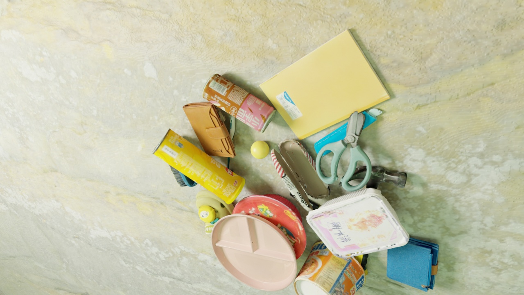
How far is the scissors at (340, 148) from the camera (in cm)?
73.3
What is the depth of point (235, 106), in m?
0.733
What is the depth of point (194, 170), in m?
0.825
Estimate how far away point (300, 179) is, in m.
0.758
